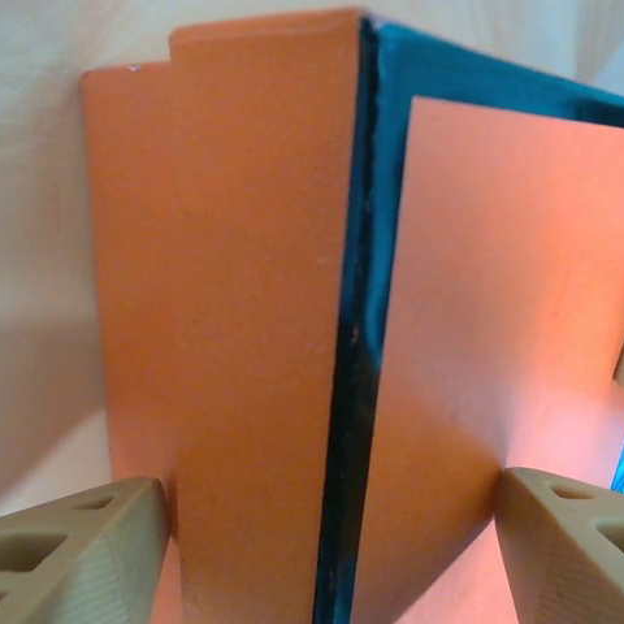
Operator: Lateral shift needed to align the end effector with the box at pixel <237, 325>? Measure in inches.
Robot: Left by 0.4 inches
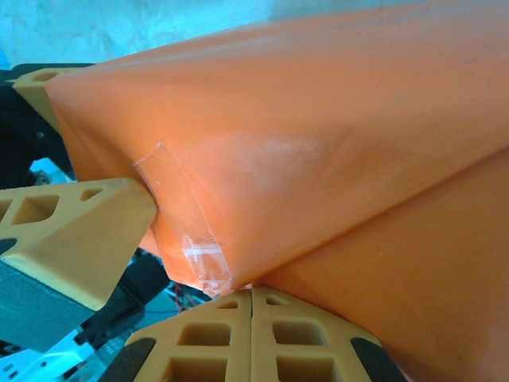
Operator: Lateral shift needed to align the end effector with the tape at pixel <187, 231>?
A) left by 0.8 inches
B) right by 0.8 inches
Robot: A
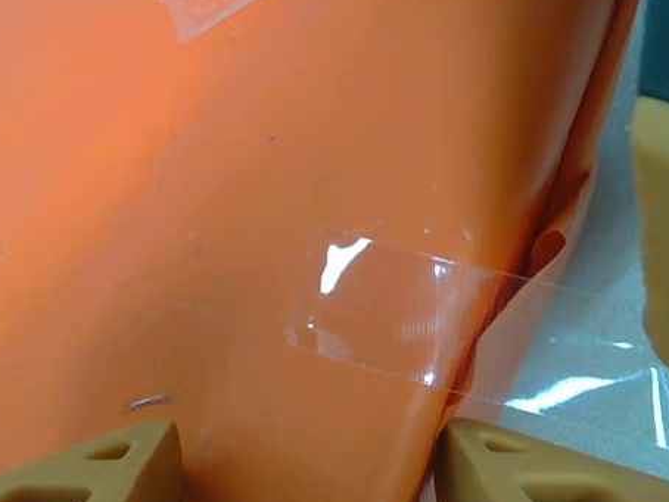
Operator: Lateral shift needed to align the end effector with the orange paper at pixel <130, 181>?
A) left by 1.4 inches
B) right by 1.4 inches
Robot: A
